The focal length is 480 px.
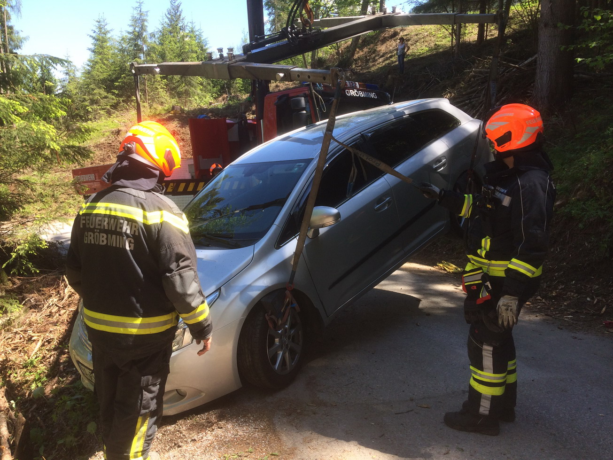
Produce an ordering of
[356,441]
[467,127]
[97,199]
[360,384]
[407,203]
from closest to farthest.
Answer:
[97,199] → [356,441] → [360,384] → [407,203] → [467,127]

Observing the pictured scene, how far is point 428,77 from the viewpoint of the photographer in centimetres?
1483

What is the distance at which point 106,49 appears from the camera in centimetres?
4092

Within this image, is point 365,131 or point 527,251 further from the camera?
point 365,131

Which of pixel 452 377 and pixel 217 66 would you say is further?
pixel 217 66

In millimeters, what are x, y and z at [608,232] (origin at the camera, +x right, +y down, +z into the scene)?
(3339, 31, 5264)

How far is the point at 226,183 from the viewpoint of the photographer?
4.59m

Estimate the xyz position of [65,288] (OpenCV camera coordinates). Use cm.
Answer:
(-324, 78, 638)

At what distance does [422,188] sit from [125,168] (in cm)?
195

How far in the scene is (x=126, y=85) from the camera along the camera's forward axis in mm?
36289

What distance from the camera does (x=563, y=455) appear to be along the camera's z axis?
8.78 ft

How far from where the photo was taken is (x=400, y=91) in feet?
51.4

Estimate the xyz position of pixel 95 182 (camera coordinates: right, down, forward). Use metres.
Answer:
(-4.16, -0.94, 9.38)

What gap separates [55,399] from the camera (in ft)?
14.5

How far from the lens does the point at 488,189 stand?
9.33ft

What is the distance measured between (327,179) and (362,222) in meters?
0.49

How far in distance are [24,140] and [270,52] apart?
392 cm

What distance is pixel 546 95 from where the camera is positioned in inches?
342

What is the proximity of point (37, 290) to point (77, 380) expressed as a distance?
229 centimetres

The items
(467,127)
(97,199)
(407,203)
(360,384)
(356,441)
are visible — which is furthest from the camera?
(467,127)

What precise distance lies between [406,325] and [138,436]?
2.78 meters

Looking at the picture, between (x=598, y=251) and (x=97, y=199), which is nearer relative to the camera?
(x=97, y=199)

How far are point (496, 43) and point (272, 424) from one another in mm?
3699
